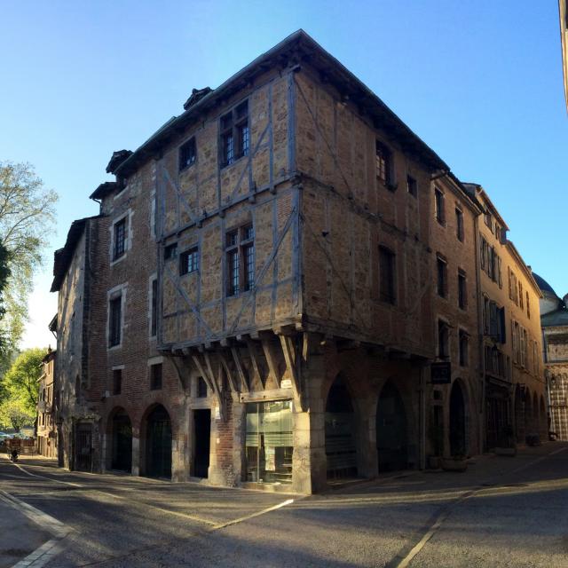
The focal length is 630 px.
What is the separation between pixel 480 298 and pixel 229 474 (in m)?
14.5

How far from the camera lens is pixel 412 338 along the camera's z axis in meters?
17.5

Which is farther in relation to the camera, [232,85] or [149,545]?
[232,85]

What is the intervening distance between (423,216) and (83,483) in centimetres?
1260

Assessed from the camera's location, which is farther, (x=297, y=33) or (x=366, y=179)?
(x=366, y=179)

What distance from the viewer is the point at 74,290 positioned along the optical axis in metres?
27.0

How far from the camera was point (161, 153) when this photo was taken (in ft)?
63.1

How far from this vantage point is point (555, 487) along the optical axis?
44.2ft

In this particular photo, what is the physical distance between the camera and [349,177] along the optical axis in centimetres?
1560

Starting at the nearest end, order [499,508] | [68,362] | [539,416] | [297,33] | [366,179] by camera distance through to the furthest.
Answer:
[499,508] < [297,33] < [366,179] < [68,362] < [539,416]

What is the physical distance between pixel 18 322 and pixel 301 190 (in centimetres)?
1996

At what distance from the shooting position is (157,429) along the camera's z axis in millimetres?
19438

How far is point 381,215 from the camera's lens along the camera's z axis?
1678 centimetres

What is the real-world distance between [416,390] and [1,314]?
16.7m

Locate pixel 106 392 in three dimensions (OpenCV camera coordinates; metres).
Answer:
(-6.19, 3.80, 21.91)

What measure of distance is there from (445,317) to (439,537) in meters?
13.3

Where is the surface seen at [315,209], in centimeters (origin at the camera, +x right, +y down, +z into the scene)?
(71, -167, 1409)

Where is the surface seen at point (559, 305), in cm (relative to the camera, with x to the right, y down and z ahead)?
(2297, 181, 5219)

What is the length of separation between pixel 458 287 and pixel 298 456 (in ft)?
39.3

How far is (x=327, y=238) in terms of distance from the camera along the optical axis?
14289mm

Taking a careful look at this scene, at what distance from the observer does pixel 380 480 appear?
1543 centimetres

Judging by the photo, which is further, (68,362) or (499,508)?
(68,362)

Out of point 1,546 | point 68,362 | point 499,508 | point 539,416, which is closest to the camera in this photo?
point 1,546
